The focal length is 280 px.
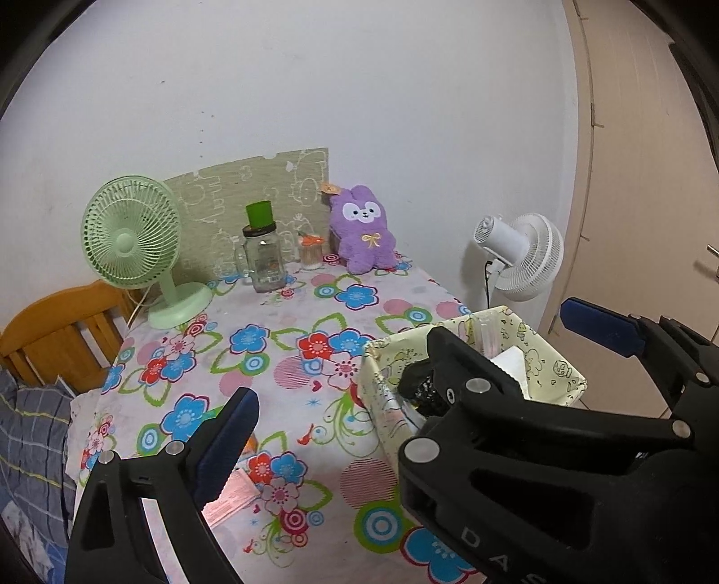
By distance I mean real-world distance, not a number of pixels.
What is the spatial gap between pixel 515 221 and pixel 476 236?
16.9 centimetres

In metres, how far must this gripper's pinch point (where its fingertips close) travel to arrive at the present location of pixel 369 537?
0.18

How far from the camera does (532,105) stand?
0.64m

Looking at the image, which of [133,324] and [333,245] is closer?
[133,324]

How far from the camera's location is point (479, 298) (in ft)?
3.40

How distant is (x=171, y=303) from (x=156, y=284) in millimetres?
150

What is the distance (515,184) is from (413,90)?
0.50m

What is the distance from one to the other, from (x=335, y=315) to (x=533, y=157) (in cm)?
93.8

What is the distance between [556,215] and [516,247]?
1.810 feet

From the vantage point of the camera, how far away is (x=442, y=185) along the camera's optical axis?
0.72 meters

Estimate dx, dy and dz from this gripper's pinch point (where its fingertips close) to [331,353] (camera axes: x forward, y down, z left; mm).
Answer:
(278, 24, 45)

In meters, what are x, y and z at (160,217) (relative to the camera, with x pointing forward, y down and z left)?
(0.347, -0.160, 0.333)

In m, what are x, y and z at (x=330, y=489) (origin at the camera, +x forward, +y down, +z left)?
(0.238, 0.178, 0.033)

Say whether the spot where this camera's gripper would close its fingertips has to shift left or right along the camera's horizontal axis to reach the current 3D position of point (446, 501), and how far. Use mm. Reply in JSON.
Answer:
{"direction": "right", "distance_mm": 18}

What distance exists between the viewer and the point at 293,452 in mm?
274

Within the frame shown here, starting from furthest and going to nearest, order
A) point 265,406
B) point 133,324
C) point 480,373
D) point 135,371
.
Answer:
1. point 133,324
2. point 135,371
3. point 265,406
4. point 480,373

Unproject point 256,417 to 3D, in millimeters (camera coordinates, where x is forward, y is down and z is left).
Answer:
(108, 45, 46)

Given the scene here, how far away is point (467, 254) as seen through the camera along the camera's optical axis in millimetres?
894

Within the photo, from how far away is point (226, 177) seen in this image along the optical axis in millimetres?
528

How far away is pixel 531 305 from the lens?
1181mm

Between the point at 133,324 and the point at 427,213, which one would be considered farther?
the point at 427,213

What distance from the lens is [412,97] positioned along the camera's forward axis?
55.5 cm

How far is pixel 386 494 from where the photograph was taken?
0.23 m

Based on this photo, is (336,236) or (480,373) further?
(336,236)

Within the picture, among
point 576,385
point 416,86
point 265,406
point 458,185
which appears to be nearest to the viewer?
point 576,385

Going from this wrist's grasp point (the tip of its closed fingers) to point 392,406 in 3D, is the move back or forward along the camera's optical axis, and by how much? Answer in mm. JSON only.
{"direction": "forward", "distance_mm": 79}

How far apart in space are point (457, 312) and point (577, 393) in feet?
0.97
